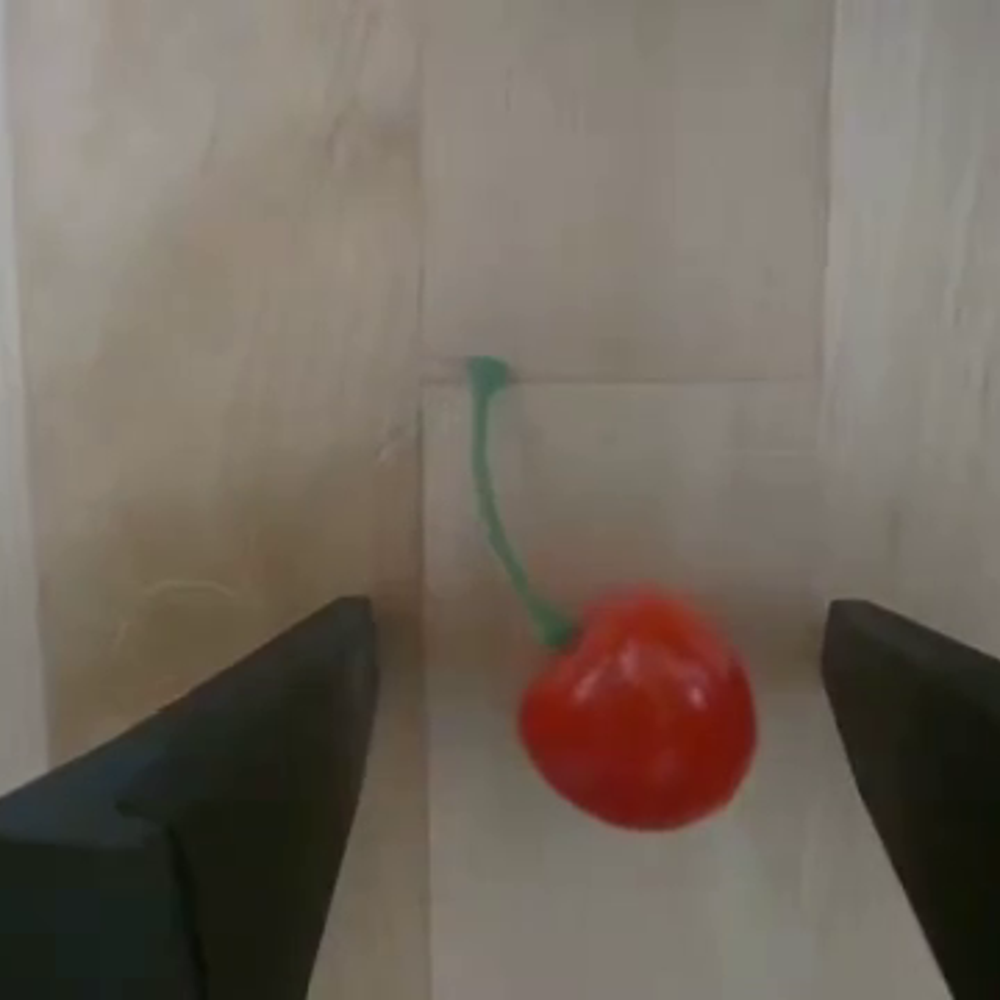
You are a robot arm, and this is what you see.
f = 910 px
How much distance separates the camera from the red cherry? The distance between the lens and the red cherry is 9.6 cm.
